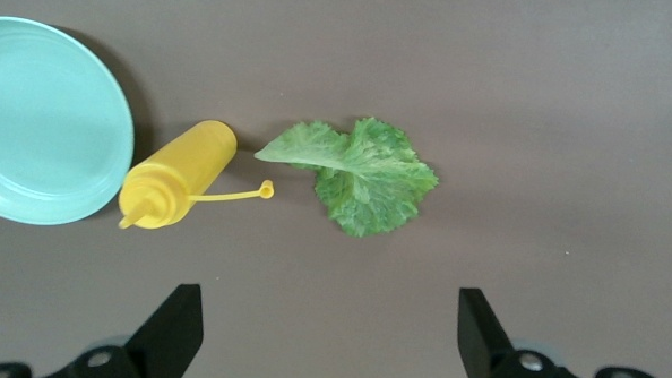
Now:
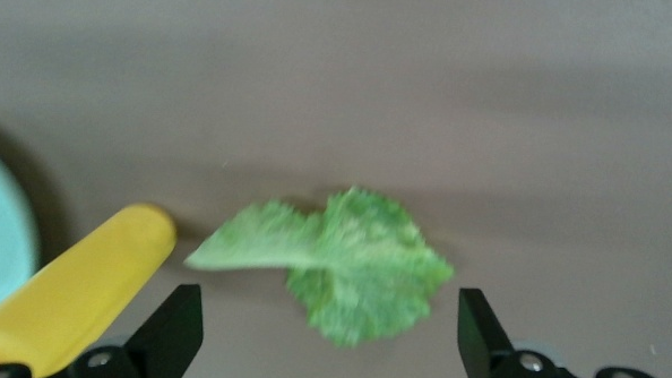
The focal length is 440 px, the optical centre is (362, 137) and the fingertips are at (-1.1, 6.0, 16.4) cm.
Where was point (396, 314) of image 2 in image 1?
[394, 212]
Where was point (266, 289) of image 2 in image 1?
[300, 192]
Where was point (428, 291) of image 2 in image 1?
[417, 198]
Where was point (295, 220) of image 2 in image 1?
[332, 135]
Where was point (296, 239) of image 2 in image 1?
[331, 149]
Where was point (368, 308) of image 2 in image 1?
[374, 207]
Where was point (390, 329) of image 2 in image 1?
[388, 225]
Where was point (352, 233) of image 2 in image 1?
[369, 149]
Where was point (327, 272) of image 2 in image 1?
[349, 175]
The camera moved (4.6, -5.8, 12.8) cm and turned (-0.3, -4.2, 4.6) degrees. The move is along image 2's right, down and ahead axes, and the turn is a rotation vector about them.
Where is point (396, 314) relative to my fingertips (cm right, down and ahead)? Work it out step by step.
Same point in image 1: (394, 212)
Lens distortion: small
With the camera's turn undone = (394, 212) rotated by (0.3, 4.2, -4.6) degrees = (432, 206)
Parallax in y = 206 - 314 = -108 px
Pixels from centre = 206 - 137 = 69 px
Depth = (focal length · move down - pixels from centre · move ahead) / parallax = (440 · (-5.8) - 69 · 12.8) / (-108) = (-2552 - 883.2) / (-108) = -3435.2 / (-108) = 31.8 cm
Right of the camera = (x - centre x) · depth / focal length = (396 - 362) · 31.8 / 440 = 2.5 cm
Down from the camera = (y - centre y) · depth / focal length = (314 - 137) · 31.8 / 440 = 12.8 cm
From the fingertips = (right, down, depth) - fingertips = (2.5, 12.8, 31.8) - (-1.1, 6.0, 16.4) = (3.6, 6.8, 15.4) cm
Is that point where the fingertips would close? no
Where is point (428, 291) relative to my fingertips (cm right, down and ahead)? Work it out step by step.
Same point in image 1: (417, 198)
Lens distortion: small
With the camera's turn undone = (417, 198) rotated by (0.3, 4.2, -4.6) degrees = (455, 190)
Parallax in y = 190 - 291 = -101 px
Pixels from centre = 190 - 137 = 53 px
Depth = (focal length · move down - pixels from centre · move ahead) / parallax = (440 · (-5.8) - 53 · 12.8) / (-101) = (-2552 - 678.4) / (-101) = -3230.4 / (-101) = 32.0 cm
Right of the camera = (x - centre x) · depth / focal length = (428 - 362) · 32.0 / 440 = 4.8 cm
Down from the camera = (y - centre y) · depth / focal length = (291 - 137) · 32.0 / 440 = 11.2 cm
From the fingertips = (right, down, depth) - fingertips = (4.8, 11.2, 32.0) - (-1.1, 6.0, 16.4) = (5.9, 5.2, 15.6) cm
Is that point where the fingertips would close? no
